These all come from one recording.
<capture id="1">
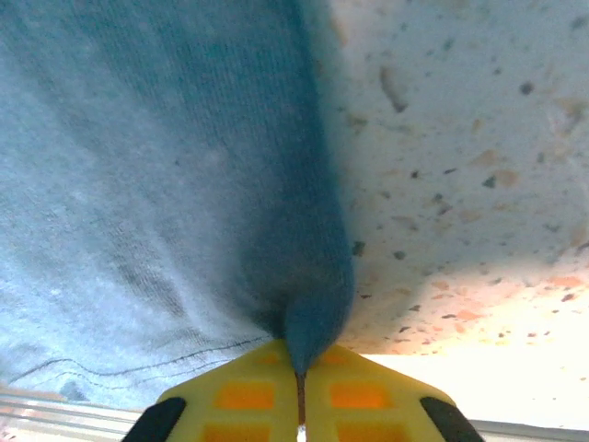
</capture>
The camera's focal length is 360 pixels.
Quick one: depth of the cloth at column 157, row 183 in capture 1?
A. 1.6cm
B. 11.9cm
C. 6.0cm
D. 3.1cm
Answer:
C
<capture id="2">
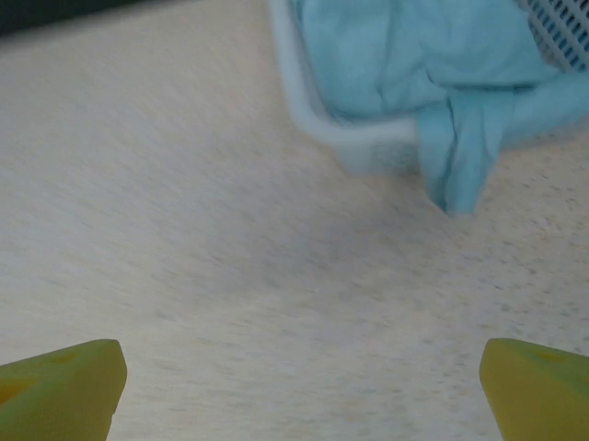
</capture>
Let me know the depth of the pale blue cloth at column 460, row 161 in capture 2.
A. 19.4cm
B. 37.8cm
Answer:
A
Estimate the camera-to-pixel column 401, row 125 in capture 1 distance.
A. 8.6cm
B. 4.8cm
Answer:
B
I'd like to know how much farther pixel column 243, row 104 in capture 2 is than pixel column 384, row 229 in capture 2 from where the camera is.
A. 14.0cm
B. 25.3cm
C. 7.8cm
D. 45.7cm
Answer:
C
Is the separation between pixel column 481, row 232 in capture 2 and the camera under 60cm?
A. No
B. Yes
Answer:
B
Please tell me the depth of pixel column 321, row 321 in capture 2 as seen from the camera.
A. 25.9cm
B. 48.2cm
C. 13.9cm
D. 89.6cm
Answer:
A
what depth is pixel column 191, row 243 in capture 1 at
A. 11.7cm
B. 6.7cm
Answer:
B
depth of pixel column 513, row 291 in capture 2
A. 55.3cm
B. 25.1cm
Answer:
B
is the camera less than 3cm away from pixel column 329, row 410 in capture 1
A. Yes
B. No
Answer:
B
